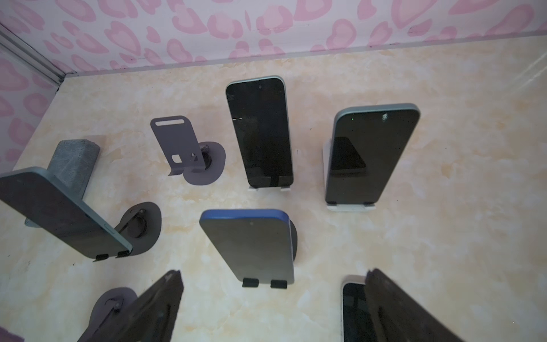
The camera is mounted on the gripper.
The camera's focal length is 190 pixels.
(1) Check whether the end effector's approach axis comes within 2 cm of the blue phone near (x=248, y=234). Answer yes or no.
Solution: No
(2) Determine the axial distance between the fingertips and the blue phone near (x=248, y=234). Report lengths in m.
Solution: 0.055 m or so.
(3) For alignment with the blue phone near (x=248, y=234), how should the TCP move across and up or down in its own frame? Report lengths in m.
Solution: Shift 0.020 m left and 0.023 m down.
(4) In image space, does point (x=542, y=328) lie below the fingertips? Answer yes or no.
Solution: Yes.
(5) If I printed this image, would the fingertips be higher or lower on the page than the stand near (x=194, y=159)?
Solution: In the image, the fingertips appear lower than the stand near (x=194, y=159).
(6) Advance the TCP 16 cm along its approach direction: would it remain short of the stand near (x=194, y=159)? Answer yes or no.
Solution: Yes
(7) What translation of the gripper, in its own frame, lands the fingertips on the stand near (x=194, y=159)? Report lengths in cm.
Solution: It's 12.0 cm left, 2.8 cm down and 20.9 cm forward in the gripper's frame.
